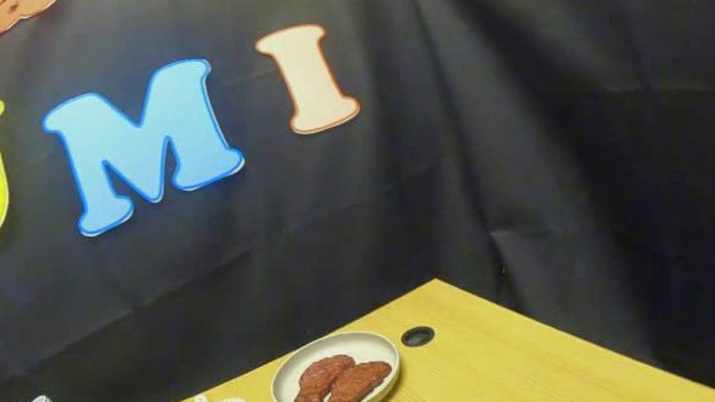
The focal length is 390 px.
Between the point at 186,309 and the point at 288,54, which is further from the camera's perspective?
the point at 288,54

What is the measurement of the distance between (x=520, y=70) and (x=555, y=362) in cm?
68.0

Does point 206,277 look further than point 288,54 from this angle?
No

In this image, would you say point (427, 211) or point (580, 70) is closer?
point (580, 70)

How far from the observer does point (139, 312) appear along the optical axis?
651 mm

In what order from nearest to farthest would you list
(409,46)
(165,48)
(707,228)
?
(707,228)
(165,48)
(409,46)

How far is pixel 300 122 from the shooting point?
86.4 centimetres

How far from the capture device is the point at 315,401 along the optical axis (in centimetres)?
43.3

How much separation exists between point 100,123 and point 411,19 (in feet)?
2.571

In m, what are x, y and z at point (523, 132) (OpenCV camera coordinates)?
(0.357, -0.185, 0.806)

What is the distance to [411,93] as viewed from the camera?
960 millimetres

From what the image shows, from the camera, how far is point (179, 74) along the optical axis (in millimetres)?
746

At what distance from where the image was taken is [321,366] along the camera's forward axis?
0.510 m

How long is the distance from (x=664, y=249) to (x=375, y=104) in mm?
725

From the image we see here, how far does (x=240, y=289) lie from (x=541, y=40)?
2.798 ft

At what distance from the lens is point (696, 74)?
0.426 metres

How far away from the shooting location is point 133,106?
693mm

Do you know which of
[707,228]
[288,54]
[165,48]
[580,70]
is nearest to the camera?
[707,228]

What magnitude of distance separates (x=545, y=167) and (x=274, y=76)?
2.076 feet

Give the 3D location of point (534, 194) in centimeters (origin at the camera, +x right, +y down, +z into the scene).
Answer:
(38.7, -2.7, 81.2)

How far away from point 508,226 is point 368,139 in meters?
0.405

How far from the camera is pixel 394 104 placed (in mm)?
949

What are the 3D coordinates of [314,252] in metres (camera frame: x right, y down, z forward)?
(-0.095, 0.126, 0.845)
